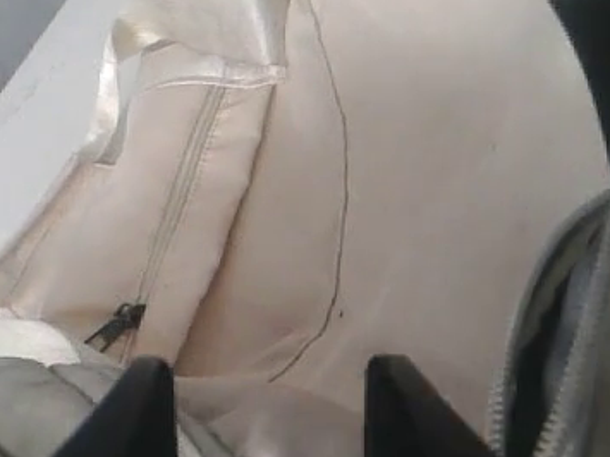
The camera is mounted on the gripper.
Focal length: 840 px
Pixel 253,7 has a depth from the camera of 427 millimeters.
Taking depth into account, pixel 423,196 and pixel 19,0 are 445 millimeters apart.
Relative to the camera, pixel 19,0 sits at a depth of 671 millimeters.
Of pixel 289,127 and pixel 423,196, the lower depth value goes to pixel 423,196.
